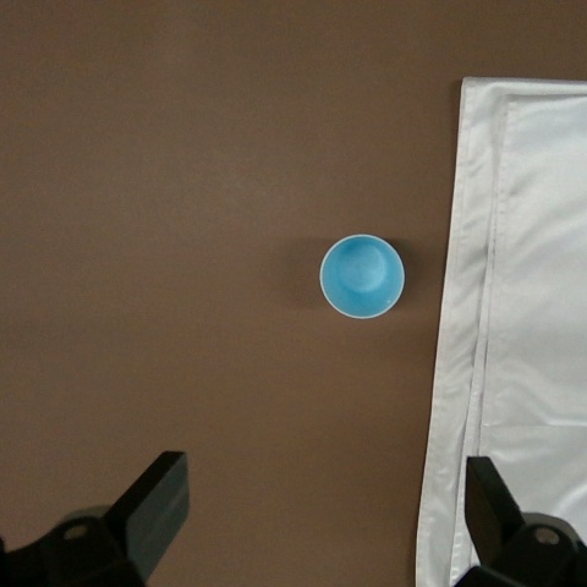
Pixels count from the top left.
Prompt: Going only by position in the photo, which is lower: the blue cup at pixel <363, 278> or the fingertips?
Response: the fingertips

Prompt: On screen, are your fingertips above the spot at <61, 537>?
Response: yes

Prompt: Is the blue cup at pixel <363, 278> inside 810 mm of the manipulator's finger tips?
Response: yes

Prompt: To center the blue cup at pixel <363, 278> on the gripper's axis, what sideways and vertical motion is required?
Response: 17 mm to the right / 54 mm up

